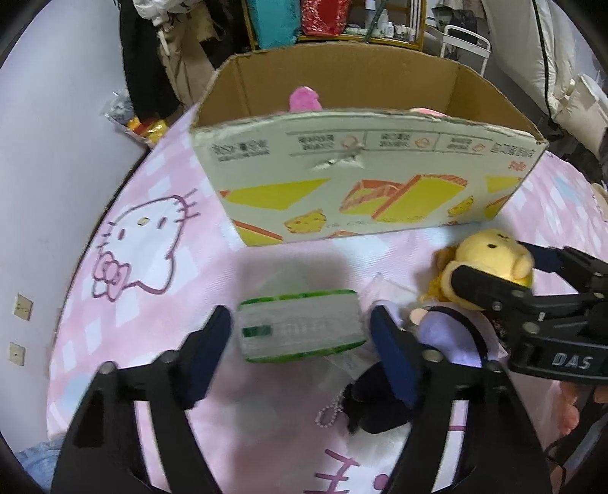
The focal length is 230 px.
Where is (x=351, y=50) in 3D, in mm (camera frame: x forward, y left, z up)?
(157, -47, 184)

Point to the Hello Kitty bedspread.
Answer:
[144, 236]

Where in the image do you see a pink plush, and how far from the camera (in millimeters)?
[304, 99], 182 millimeters

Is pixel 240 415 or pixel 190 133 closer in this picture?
pixel 190 133

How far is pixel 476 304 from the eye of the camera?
0.319ft

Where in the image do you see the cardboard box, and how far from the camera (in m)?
(372,182), 0.127 m

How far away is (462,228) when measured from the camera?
0.182 metres

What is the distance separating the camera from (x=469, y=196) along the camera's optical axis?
0.468 feet

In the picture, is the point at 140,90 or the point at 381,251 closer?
the point at 381,251

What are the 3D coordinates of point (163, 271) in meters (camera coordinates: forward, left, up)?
(0.187, 0.126, -0.021)

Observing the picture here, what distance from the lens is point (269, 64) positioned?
0.166 meters

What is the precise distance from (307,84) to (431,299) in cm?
21.9

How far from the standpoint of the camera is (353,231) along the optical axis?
6.95 inches

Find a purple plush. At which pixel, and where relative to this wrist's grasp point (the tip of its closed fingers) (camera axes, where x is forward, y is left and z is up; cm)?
(448, 334), offset (-2.8, -8.0, -1.3)

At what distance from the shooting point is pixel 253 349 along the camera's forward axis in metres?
0.087

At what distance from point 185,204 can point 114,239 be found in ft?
0.383

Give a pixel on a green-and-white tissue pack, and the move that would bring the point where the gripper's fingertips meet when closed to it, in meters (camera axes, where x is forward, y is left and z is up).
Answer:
[300, 326], offset (-0.038, 0.000, 0.003)

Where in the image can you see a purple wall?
[49,113]

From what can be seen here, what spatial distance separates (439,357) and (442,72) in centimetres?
27.0

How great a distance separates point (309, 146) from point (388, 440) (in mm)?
164

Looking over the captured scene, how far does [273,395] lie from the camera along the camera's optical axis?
137 millimetres

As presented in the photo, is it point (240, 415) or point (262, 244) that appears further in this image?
point (262, 244)

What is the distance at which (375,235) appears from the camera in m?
0.184
